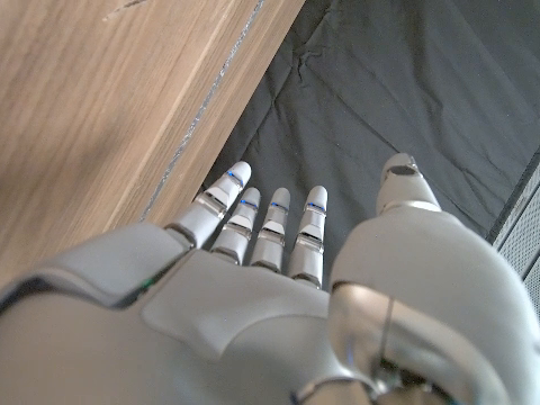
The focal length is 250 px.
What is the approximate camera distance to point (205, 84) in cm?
31.8

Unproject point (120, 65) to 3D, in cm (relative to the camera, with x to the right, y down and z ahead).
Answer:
(-9.6, -8.2, 17.3)

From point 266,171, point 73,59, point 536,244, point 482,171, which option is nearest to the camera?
point 73,59

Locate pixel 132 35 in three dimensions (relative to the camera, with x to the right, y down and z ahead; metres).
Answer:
(-0.087, -0.098, 0.168)

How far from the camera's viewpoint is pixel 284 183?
629mm

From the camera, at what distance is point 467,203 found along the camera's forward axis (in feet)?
2.31

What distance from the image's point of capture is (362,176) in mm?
655

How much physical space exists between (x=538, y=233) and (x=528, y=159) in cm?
81.5

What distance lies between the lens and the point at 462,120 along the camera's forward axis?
68.6 cm

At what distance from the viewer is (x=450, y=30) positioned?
2.165 feet

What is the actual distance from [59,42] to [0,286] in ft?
0.50

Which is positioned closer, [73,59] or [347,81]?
[73,59]

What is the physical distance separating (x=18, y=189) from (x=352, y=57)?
2.232 ft

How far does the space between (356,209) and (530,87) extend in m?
0.64

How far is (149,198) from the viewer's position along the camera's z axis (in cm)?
34.2

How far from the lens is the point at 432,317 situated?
42 millimetres

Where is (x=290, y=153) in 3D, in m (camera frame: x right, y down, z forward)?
(0.054, -0.112, 0.626)

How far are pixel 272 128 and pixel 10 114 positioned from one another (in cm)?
52.3

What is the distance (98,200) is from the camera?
232 millimetres

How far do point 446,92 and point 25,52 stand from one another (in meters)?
0.84

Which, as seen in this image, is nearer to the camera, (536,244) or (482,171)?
(482,171)

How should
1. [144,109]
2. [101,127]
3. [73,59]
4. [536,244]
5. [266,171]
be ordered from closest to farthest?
[73,59], [101,127], [144,109], [266,171], [536,244]

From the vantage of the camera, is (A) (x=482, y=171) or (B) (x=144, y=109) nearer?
(B) (x=144, y=109)
